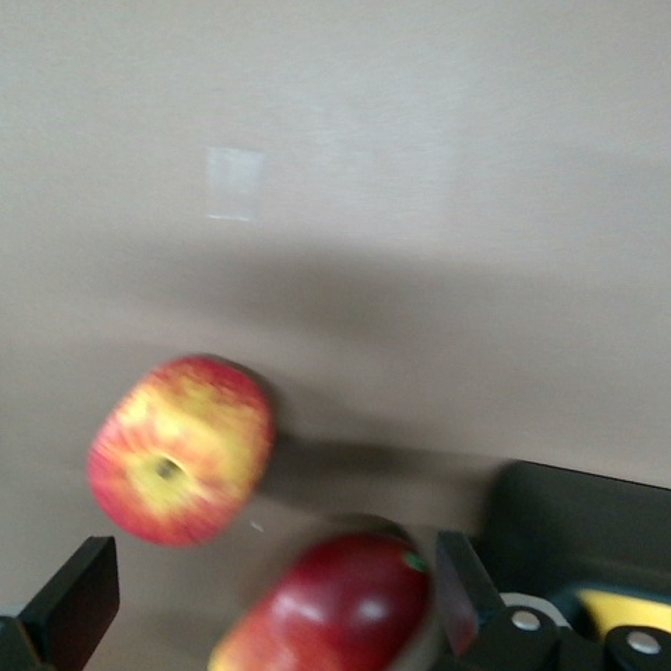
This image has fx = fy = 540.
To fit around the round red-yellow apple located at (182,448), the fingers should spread 6.2 cm.
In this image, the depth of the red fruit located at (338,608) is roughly 22.7 cm.
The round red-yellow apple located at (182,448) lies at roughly 19.9 cm from the camera.
